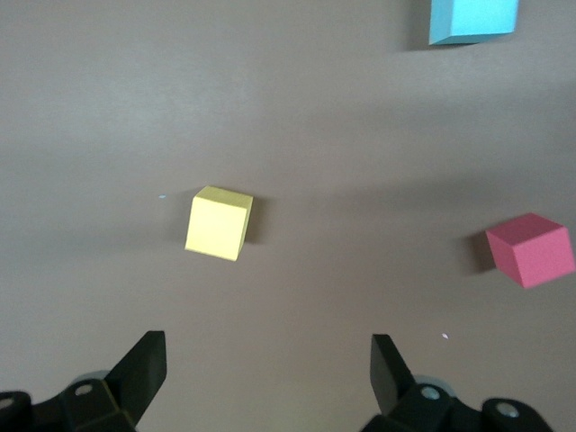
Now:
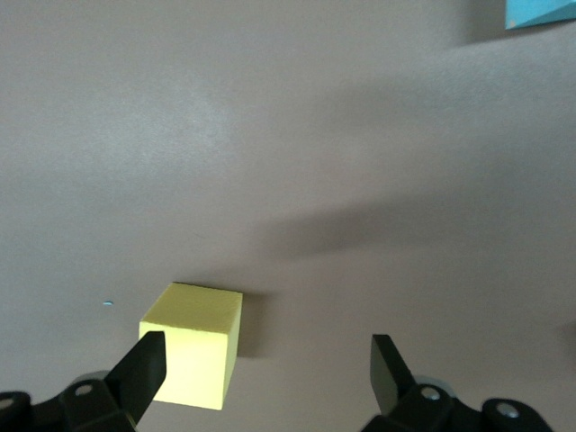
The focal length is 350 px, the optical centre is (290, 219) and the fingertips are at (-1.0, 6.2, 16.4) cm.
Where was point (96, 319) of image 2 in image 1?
[153, 206]
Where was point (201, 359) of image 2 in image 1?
[227, 223]
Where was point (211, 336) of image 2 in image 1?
[236, 208]
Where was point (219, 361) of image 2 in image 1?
[238, 225]
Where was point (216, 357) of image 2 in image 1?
[237, 222]
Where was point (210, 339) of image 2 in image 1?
[235, 210]
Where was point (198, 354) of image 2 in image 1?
[226, 219]
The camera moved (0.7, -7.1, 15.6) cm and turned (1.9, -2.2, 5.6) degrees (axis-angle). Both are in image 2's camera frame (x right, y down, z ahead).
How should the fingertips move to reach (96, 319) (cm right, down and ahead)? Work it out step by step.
In image 1: (153, 206)
Lens distortion: small
Without the rotation = (153, 206) rotated by (-1.9, 2.2, -5.6) degrees = (168, 230)
Parallax in y = 230 − 319 = -89 px
Pixels from centre = 230 − 219 = 11 px
Depth = (focal length × move down − pixels from centre × move ahead) / parallax = (350 × (-7.1) − 11 × 15.6) / (-89) = (-2485 − 171.6) / (-89) = -2656.6 / (-89) = 29.8 cm
Right of the camera ≈ -16.7 cm
Down from the camera ≈ 8.5 cm
From the fingertips = (right, down, depth) − fingertips = (-16.7, 8.5, 29.8) − (-1.0, 6.2, 16.4) = (-15.7, 2.3, 13.4) cm
Between the fingers? no
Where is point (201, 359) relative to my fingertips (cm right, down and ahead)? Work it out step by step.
In image 1: (227, 223)
Lens distortion: small
Without the rotation = (227, 223) rotated by (-1.9, 2.2, -5.6) degrees = (242, 240)
Parallax in y = 240 − 359 = -119 px
Pixels from centre = 240 − 219 = 21 px
Depth = (focal length × move down − pixels from centre × move ahead) / parallax = (350 × (-7.1) − 21 × 15.6) / (-119) = (-2485 − 327.6) / (-119) = -2812.6 / (-119) = 23.6 cm
Right of the camera = (x − centre x) × depth / focal length = (201 − 290) × 23.6 / 350 = -6.0 cm
Down from the camera = (y − centre y) × depth / focal length = (359 − 219) × 23.6 / 350 = 9.4 cm
From the fingertips = (right, down, depth) − fingertips = (-6.0, 9.4, 23.6) − (-1.0, 6.2, 16.4) = (-5.0, 3.2, 7.2) cm
Between the fingers? no
